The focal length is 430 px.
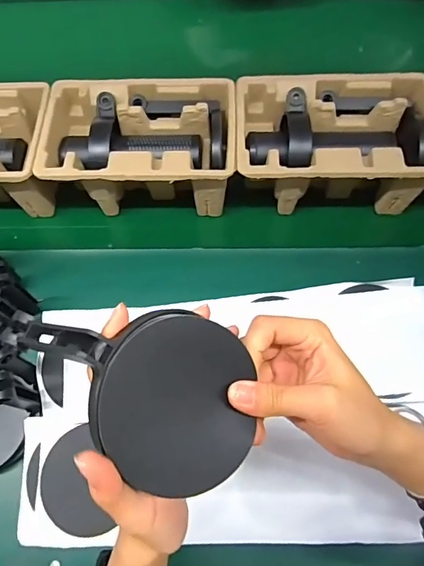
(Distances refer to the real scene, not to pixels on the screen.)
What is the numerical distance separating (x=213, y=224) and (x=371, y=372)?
0.266 meters

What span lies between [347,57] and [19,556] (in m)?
1.226

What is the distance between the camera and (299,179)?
48.8 centimetres

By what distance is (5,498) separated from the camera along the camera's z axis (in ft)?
1.448

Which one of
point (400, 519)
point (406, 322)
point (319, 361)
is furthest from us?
point (406, 322)

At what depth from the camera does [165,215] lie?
1.938ft

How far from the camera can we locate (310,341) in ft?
0.913

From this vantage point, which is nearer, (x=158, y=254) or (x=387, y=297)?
(x=387, y=297)

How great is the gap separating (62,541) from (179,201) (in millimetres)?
399

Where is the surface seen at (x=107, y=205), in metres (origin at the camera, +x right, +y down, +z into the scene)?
(-0.133, -0.099, 0.539)

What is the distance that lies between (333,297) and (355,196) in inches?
6.69

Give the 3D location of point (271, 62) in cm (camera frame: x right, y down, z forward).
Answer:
(17.7, -65.4, 125.7)

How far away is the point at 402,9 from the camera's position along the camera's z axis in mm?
934

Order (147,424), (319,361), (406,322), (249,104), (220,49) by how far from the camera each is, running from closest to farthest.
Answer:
(147,424) → (319,361) → (406,322) → (249,104) → (220,49)

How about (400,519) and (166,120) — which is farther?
(166,120)

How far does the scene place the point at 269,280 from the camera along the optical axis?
55.8cm

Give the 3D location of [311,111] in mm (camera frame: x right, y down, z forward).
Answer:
(117, -202, 506)

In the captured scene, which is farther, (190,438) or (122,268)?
(122,268)

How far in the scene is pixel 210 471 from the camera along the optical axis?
247mm

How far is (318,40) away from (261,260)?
0.879m

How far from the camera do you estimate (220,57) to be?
1.315 metres

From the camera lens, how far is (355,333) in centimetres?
46.9

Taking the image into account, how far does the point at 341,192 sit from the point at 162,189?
23.1 cm
